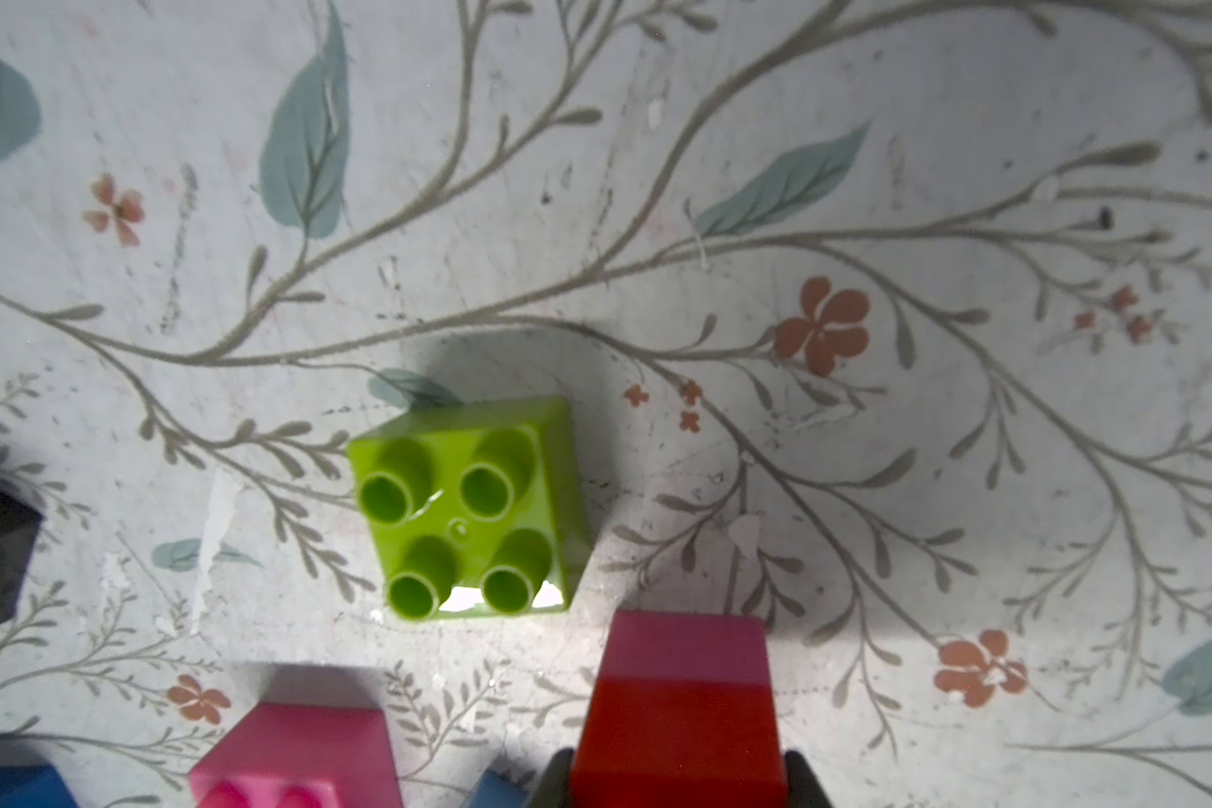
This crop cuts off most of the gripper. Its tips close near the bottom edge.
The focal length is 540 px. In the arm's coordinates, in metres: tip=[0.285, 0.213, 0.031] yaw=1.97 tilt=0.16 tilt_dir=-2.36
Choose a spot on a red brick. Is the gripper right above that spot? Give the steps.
Red brick: pixel (678, 795)
Spot straight below the gripper: (689, 780)
Error right in the image ≈ -0.002 m
Error up in the image ≈ 0.012 m (measured in the arm's xy plane; from this camera angle, the point appears below the landing spot)
Image right, in the arm's axes = (cos(yaw), sin(yaw)) = (cos(1.97), sin(1.97)) = (-0.389, 0.921)
Image up, in the arm's axes = (-sin(yaw), cos(yaw)) = (-0.921, -0.389)
Move = error right × image right + error up × image up = -0.002 × (-0.389, 0.921) + 0.012 × (-0.921, -0.389) = (-0.010, -0.007) m
Target = tip + move = (0.285, 0.213) + (-0.010, -0.007) = (0.275, 0.206) m
Length of the move = √((-0.010)² + (-0.007)²) = 0.012 m
Lined up (within 0.02 m)? 0.012 < 0.02, so yes
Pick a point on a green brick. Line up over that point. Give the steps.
Green brick: pixel (468, 511)
Spot straight below the gripper: (689, 780)
Error right in the image ≈ -0.035 m
Error up in the image ≈ 0.046 m
Image right, in the arm's axes = (cos(yaw), sin(yaw)) = (cos(1.97), sin(1.97)) = (-0.389, 0.921)
Image up, in the arm's axes = (-sin(yaw), cos(yaw)) = (-0.921, -0.389)
Move = error right × image right + error up × image up = -0.035 × (-0.389, 0.921) + 0.046 × (-0.921, -0.389) = (-0.029, -0.050) m
Target = tip + move = (0.285, 0.213) + (-0.029, -0.050) = (0.256, 0.163) m
Length of the move = √((-0.029)² + (-0.050)²) = 0.058 m
Already lined up (within 0.02 m)? 0.058 ≥ 0.02, so no
